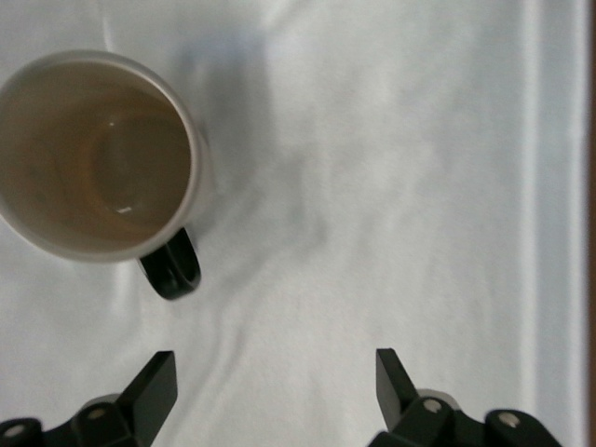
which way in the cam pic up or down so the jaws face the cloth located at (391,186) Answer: up
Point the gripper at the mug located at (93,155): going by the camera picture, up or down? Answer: up
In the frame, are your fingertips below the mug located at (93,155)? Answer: yes
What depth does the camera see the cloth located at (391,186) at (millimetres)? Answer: 259 mm
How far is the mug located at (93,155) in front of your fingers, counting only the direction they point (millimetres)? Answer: 74 mm
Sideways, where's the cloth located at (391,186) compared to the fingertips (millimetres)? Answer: 77 mm to the right
